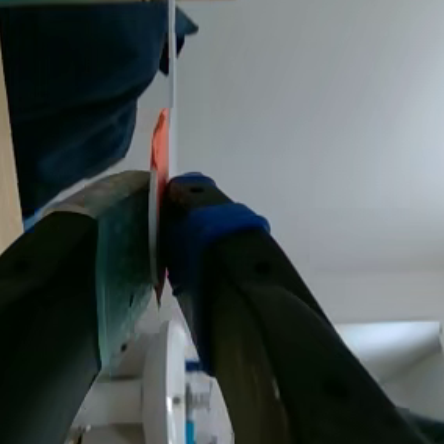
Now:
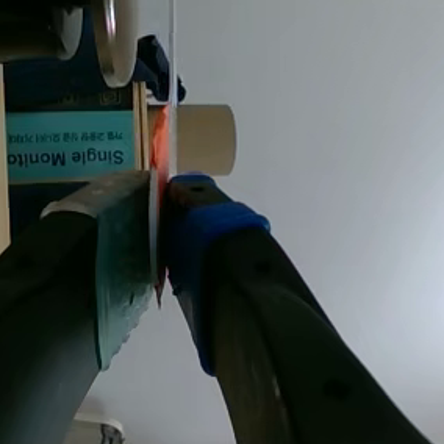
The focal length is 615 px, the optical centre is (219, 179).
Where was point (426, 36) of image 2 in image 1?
out of view
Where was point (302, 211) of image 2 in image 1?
[311, 45]
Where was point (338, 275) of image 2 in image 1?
[345, 112]
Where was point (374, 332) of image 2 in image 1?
[377, 168]
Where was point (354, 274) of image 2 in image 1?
[361, 111]
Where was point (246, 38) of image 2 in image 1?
out of view
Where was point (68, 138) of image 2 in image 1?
out of view
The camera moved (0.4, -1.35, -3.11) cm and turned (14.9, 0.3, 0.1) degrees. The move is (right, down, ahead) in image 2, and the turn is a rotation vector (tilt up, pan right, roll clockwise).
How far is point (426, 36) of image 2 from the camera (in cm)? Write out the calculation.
Match in image 1: out of view, so can't triangulate
Depth by eye ~ 106.1 cm
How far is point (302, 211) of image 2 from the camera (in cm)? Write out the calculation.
Match in image 1: (311, 45)
Lens distortion: small
With the camera's turn undone = (311, 45) rotated by (-14.9, -0.3, -0.1) degrees = (306, 207)
Shift in x = 306 - 302 = 4 px, too small to triangulate
Depth by eye ~ 139.1 cm
